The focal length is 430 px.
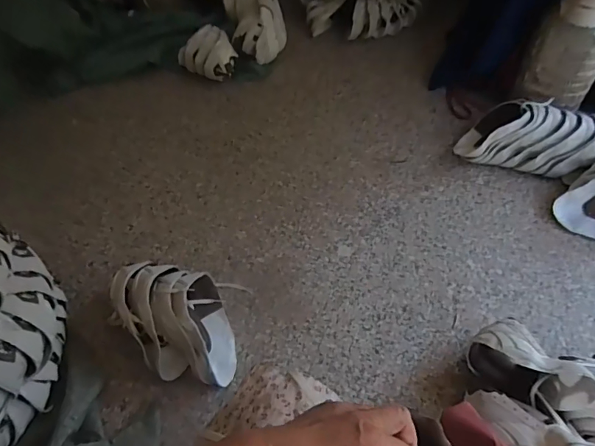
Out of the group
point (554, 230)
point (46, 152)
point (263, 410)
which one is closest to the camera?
point (263, 410)

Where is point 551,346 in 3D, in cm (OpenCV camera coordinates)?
(50.7, 24.7, 88.7)

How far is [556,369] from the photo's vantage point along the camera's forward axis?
69.3cm

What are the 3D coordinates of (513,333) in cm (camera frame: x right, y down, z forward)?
(37.2, 19.2, 76.2)

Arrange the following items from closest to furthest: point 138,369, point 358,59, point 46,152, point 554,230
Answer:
point 138,369
point 554,230
point 46,152
point 358,59

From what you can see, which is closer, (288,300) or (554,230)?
(288,300)

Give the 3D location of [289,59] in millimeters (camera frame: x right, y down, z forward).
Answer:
(-33, -590, 1550)

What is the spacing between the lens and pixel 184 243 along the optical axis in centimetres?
105.0

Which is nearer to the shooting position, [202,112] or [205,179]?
[205,179]

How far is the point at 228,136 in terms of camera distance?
1.298 m

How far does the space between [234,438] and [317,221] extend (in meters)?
0.796

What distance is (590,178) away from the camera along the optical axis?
1.054 meters

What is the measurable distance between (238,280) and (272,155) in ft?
1.373

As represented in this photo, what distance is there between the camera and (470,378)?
0.842m

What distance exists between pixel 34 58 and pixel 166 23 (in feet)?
1.729

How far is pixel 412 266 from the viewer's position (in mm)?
1006

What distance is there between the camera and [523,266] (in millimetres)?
1000

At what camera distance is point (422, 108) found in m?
1.377

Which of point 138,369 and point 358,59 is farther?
point 358,59

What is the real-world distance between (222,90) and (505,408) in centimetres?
120.6

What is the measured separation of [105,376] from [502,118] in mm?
1180

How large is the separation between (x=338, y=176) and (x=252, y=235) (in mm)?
294

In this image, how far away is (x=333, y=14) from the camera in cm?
162.7
